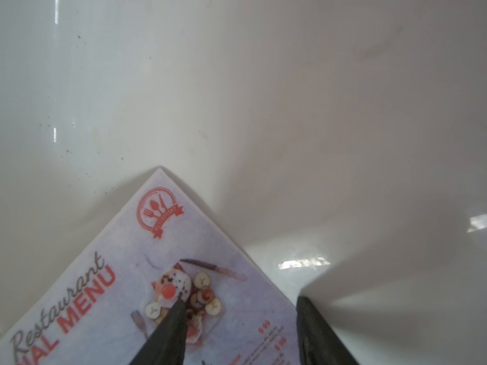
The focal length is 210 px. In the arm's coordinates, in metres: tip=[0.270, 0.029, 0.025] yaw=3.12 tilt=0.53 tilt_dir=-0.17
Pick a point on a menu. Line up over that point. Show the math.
Menu: pixel (161, 256)
Going straight down, the gripper lands at: (245, 311)
Error right in the image: about -0.042 m
Error up in the image: about 0.016 m
Image right, in the arm's axes = (cos(yaw), sin(yaw)) = (cos(3.12), sin(3.12)) = (-1.000, 0.022)
Image up, in the arm's axes = (-sin(yaw), cos(yaw)) = (-0.022, -1.000)
Move = error right * image right + error up * image up = -0.042 * (-1.000, 0.022) + 0.016 * (-0.022, -1.000) = (0.042, -0.017) m
Goal = tip + move = (0.270, 0.029) + (0.042, -0.017) = (0.312, 0.012) m
Length of the move = sqrt(0.042^2 + (-0.017)^2) = 0.045 m
Lined up before moving (within 0.02 m)? 0.045 >= 0.02, so no
